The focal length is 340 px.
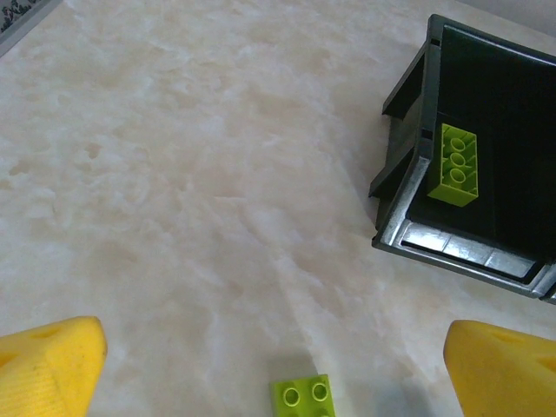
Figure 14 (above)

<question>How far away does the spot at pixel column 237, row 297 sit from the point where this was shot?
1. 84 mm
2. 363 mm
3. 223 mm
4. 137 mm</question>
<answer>3.</answer>
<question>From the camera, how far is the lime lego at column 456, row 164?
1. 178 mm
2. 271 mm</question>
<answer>2.</answer>
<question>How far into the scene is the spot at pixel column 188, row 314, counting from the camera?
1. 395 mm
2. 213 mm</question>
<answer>2.</answer>
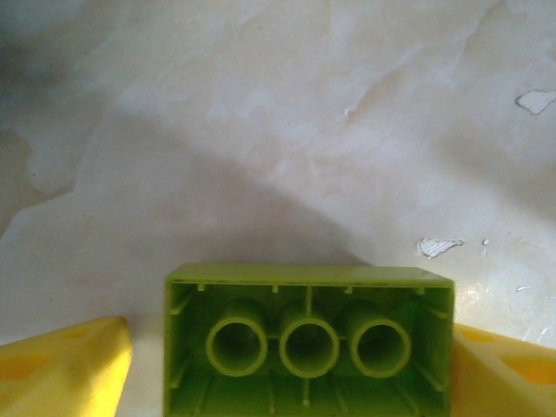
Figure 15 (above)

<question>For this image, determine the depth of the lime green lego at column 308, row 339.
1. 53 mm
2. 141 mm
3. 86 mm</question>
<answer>3.</answer>
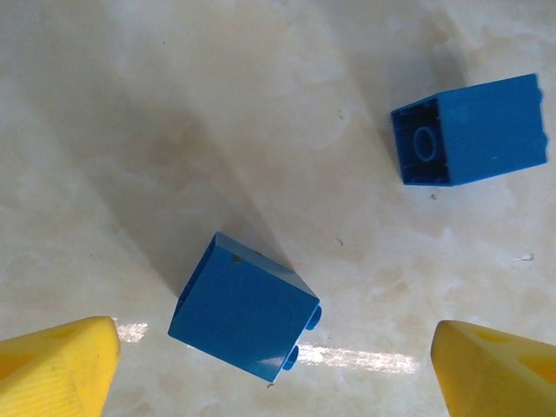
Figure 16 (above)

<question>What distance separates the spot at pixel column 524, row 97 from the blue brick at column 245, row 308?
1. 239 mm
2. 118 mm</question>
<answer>2.</answer>
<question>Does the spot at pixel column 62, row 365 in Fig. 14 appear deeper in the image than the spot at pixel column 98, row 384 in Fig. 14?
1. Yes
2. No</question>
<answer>2.</answer>
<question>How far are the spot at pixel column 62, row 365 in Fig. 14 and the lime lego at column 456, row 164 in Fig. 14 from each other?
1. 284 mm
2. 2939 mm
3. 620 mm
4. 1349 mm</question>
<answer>1.</answer>
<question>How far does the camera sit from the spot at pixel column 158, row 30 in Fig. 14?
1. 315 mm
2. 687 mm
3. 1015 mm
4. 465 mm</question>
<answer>1.</answer>
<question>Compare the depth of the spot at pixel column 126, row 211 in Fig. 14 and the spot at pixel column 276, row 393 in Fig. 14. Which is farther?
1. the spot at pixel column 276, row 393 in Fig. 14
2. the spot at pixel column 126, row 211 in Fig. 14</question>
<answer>2.</answer>
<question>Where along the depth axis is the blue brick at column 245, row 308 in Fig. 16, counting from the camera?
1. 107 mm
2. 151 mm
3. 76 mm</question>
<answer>1.</answer>
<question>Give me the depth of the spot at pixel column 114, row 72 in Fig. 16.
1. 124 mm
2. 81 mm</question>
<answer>1.</answer>
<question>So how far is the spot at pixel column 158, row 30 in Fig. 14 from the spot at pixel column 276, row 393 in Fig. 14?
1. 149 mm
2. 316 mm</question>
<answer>2.</answer>
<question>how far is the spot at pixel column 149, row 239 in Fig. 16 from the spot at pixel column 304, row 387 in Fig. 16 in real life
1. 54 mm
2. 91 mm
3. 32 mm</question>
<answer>2.</answer>
